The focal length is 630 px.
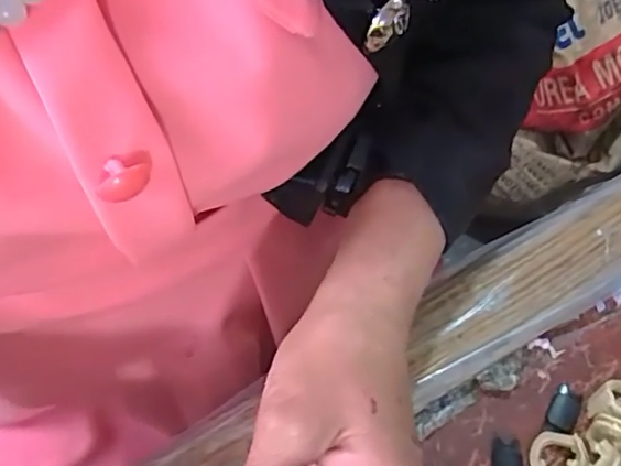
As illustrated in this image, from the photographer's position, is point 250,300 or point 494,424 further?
point 250,300

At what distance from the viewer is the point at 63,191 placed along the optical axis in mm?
173

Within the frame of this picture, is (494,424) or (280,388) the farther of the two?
(494,424)

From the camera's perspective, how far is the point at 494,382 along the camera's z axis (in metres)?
0.298

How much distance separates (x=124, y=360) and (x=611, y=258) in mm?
242

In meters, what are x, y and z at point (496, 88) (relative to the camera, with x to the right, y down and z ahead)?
(0.082, -0.063, 0.271)

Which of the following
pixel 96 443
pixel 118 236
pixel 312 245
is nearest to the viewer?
pixel 118 236

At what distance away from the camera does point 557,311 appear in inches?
11.59

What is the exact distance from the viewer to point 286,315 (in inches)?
13.61

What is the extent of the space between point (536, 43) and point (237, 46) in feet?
0.567

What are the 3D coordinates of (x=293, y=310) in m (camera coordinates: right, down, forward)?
(-0.009, 0.042, 0.346)

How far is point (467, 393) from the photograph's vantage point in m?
0.298

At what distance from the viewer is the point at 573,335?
0.305m

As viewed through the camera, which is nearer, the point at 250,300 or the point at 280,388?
the point at 280,388

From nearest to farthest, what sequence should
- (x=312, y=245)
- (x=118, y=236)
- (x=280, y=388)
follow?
(x=118, y=236)
(x=280, y=388)
(x=312, y=245)

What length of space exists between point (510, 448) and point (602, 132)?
684 mm

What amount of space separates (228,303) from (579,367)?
174mm

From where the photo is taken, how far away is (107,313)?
0.930ft

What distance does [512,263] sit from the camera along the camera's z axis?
0.997 ft

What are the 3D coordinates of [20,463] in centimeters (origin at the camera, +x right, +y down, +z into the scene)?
(-16.1, 12.9, 37.5)

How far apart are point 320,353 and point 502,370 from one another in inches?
4.91

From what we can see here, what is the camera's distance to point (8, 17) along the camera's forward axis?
15.0 cm

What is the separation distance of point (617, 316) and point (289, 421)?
0.196 meters
